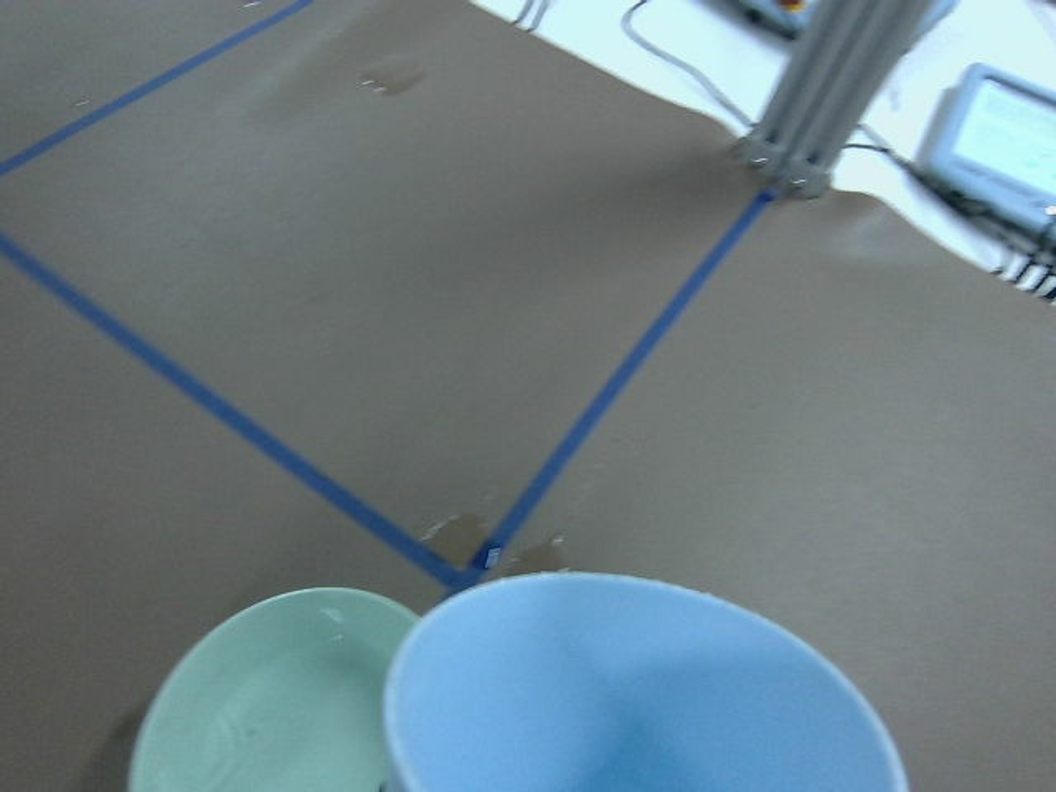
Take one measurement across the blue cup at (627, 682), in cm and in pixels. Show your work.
Physical size ≈ 10.2 cm
Edges: (386, 682), (848, 682)
Size in the image = 848 - 386 = 462 px
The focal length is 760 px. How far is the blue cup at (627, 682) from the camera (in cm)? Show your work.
Depth = focal length * physical size / size in the image = 760 * 10.2 / 462 = 16.8 cm
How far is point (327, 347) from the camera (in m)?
0.439
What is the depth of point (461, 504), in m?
0.394
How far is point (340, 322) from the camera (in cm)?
45.0
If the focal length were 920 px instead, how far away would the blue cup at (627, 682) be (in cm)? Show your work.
Depth = focal length * physical size / size in the image = 920 * 10.2 / 462 = 20.3 cm
